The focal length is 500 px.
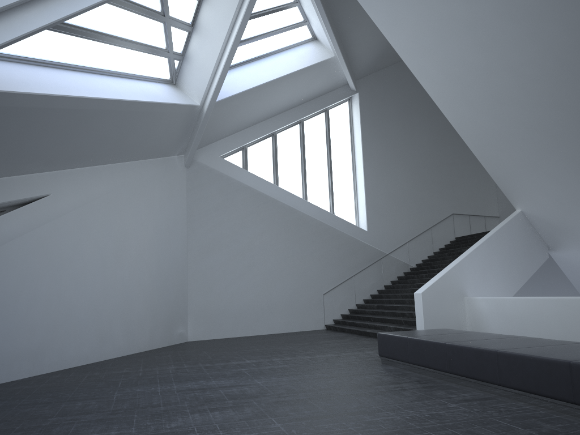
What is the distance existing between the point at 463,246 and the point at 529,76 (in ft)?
36.5

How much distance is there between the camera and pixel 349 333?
16.3 meters

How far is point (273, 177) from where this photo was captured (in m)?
18.9

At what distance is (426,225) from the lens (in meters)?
22.1

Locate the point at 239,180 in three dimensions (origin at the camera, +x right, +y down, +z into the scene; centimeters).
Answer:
(-175, -129, 1751)

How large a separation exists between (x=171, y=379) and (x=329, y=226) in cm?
1151

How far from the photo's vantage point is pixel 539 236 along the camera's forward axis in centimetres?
1669

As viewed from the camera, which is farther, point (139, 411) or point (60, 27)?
point (60, 27)

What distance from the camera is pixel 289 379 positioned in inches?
321

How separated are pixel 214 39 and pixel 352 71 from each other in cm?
798

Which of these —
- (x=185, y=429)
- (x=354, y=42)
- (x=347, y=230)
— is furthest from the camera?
(x=347, y=230)

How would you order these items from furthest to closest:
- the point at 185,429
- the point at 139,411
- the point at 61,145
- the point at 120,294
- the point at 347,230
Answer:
the point at 347,230
the point at 120,294
the point at 61,145
the point at 139,411
the point at 185,429

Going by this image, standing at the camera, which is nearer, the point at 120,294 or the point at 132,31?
the point at 132,31

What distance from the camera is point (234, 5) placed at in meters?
12.7

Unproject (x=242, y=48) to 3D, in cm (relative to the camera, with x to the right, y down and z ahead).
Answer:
(-152, -541, 1613)

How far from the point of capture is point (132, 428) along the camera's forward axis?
216 inches

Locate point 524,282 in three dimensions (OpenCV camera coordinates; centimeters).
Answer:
(725, 203, 1555)

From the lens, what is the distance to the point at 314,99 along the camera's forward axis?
1977cm

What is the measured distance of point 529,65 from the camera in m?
10.2

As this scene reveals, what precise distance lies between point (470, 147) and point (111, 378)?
1149cm

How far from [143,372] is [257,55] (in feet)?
37.1

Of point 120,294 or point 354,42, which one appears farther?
point 354,42

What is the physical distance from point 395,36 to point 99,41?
23.1 ft
